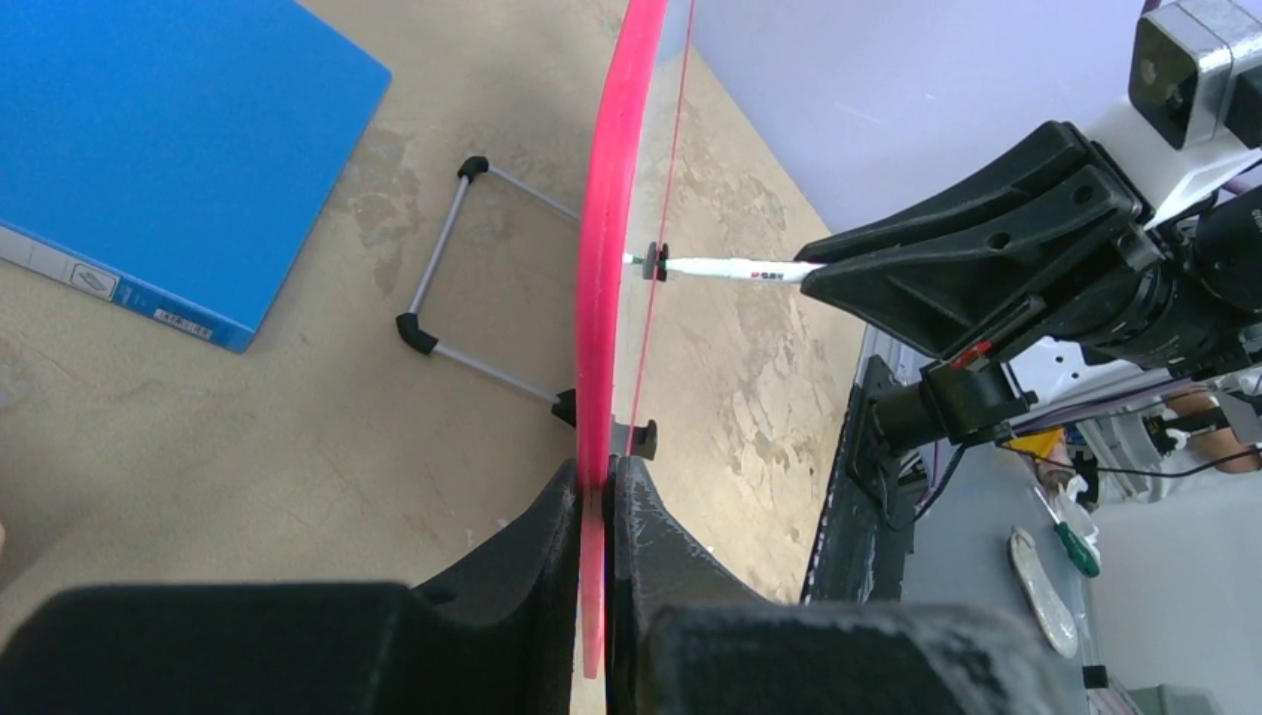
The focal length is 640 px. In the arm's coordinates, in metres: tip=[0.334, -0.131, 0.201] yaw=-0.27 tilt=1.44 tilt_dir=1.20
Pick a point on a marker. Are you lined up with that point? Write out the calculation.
Marker: pixel (782, 274)
Spot straight below the gripper: (336, 606)
Gap right in the image ≈ 0.109 m
Gap up in the image ≈ 0.133 m
Image right, in the arm's axes = (cos(yaw), sin(yaw)) = (cos(-0.27), sin(-0.27)) = (0.964, -0.267)
Image up, in the arm's axes = (-sin(yaw), cos(yaw)) = (0.267, 0.964)
Move = gap right · image right + gap up · image up = 0.109 · (0.964, -0.267) + 0.133 · (0.267, 0.964) = (0.141, 0.099) m
New position = tip + move = (0.334, -0.131) + (0.141, 0.099) = (0.475, -0.032) m
Distance to move = √(0.141² + 0.099²) = 0.172 m
Lined up (within 0.02 m)? 0.172 ≥ 0.02, so no
